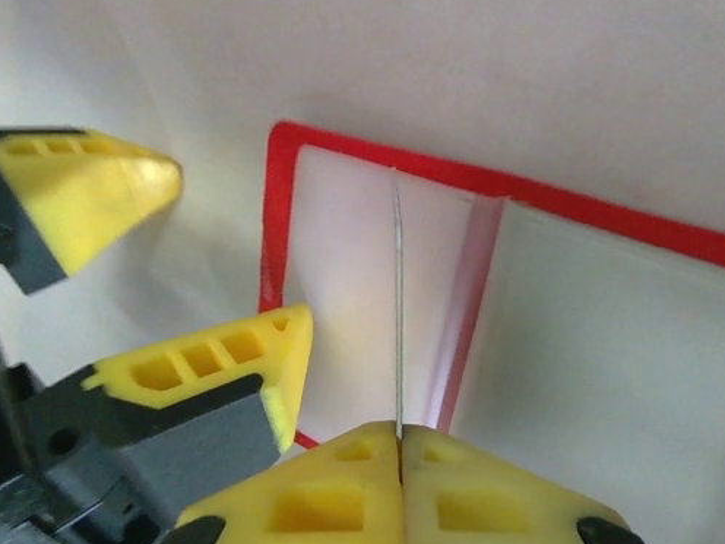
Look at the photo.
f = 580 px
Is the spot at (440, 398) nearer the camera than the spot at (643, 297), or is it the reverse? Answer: The spot at (643, 297).
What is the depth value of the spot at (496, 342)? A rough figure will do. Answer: 153 mm.
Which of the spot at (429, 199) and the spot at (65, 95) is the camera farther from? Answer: The spot at (65, 95).
